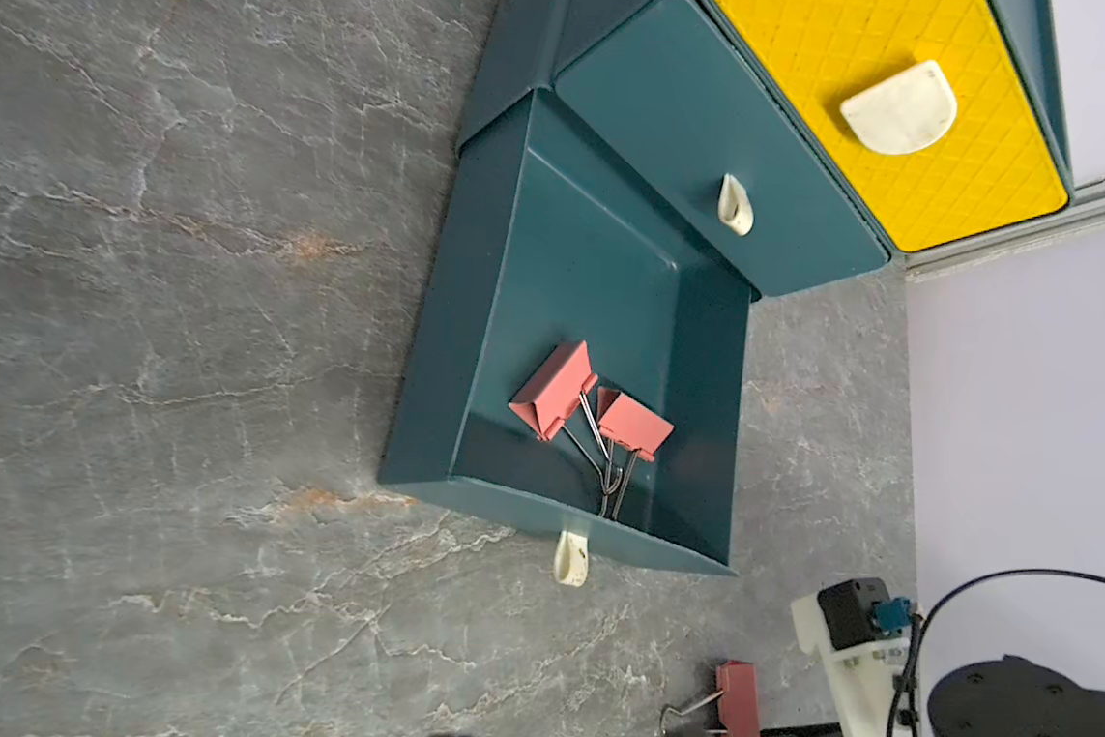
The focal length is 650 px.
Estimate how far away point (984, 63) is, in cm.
23.5
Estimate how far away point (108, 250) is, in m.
0.23
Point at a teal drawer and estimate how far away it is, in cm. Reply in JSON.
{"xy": [660, 87], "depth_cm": 27.0}
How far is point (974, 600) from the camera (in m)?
0.70
